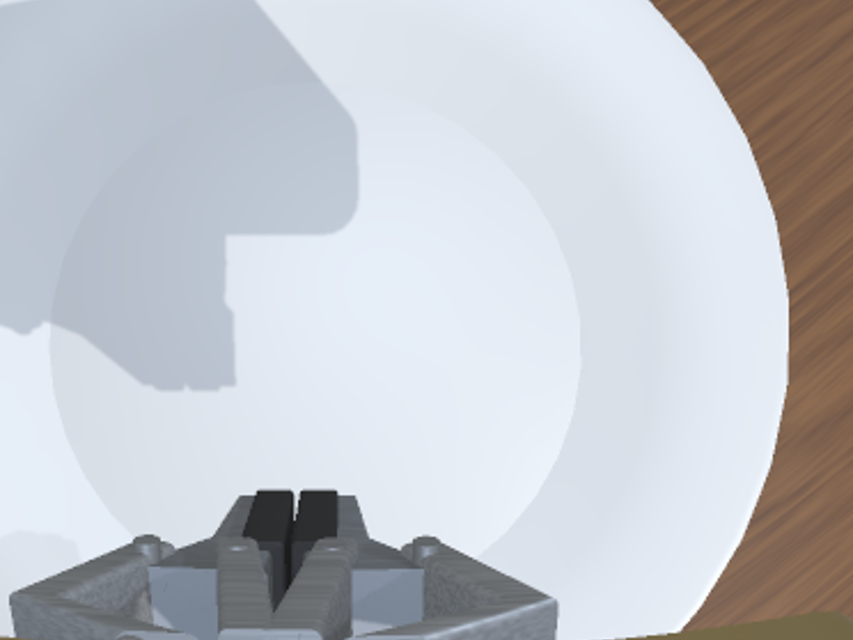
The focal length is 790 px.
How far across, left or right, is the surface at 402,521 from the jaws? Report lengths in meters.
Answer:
0.025 meters to the right
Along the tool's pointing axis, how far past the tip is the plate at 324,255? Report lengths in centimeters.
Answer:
approx. 5.6 centimeters
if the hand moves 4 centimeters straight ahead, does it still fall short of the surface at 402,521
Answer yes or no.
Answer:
yes
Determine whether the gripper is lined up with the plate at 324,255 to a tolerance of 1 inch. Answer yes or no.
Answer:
no
